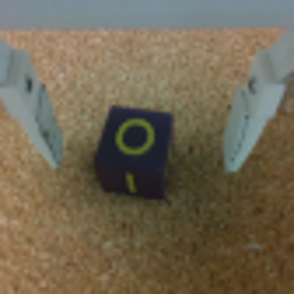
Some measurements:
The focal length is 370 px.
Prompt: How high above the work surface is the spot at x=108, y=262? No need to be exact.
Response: Roughly 0cm

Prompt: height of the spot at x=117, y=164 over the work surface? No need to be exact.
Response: Roughly 3cm

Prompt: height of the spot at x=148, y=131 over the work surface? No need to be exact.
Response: Roughly 3cm

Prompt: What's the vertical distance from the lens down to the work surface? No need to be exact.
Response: Roughly 19cm

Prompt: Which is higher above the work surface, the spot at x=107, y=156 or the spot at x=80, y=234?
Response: The spot at x=107, y=156

